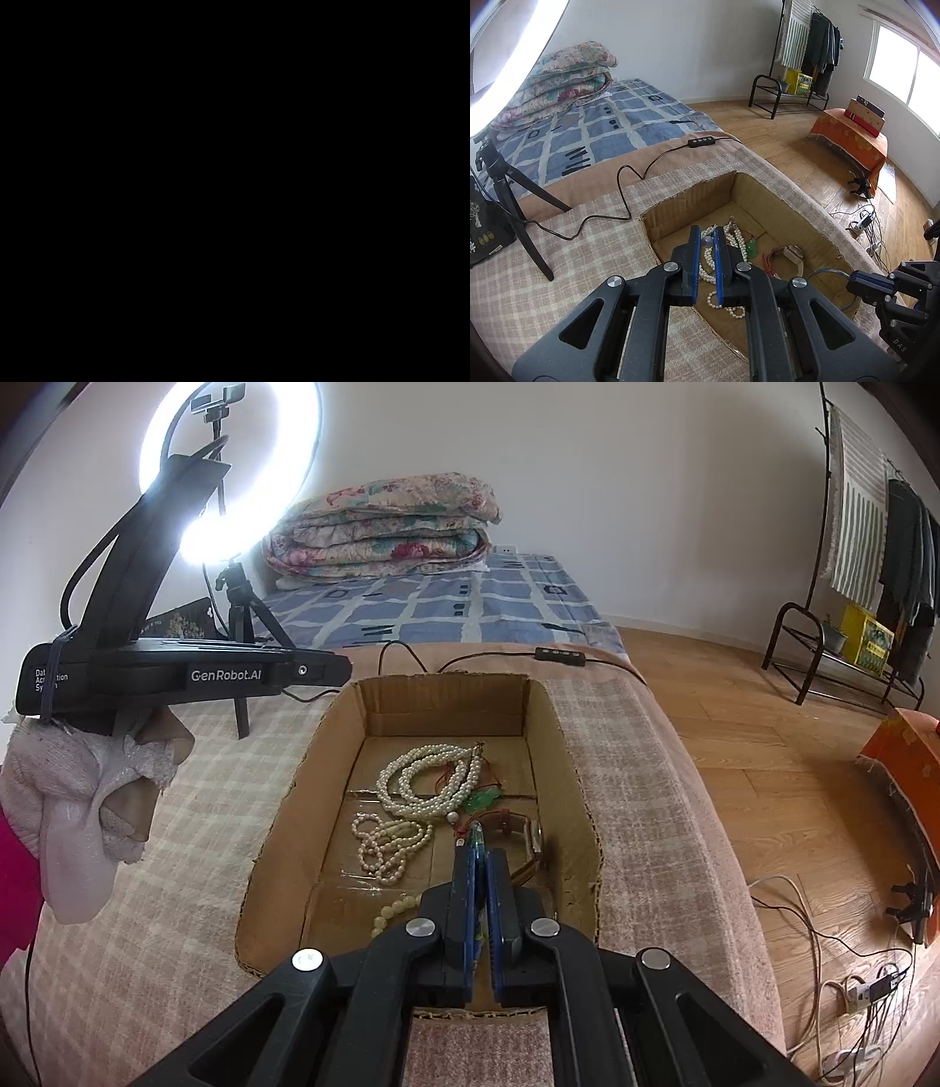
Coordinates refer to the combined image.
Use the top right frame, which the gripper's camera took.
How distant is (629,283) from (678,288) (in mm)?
25

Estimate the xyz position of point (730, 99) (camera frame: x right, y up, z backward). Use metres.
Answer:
(0.273, 0.936, -1.822)

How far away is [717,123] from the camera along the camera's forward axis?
1323 millimetres

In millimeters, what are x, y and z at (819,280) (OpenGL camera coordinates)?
(165, -138, -197)

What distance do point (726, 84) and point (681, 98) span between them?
0.533m

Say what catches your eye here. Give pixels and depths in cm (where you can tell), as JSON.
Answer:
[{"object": "cardboard box", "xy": [694, 200], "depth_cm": 24.5}, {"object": "window", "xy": [905, 67]}]

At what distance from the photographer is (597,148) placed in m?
0.414

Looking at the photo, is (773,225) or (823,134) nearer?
(773,225)

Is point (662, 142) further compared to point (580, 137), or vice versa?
point (580, 137)

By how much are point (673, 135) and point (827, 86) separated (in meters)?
2.286

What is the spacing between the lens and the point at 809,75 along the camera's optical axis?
5.466 feet

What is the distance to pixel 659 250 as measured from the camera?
22.3 centimetres

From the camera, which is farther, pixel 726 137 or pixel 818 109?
pixel 818 109

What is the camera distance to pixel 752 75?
173.3cm

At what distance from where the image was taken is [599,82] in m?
0.668

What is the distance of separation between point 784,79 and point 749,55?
455mm

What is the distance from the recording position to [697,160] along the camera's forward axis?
1.256ft

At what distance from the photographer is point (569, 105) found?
631 mm
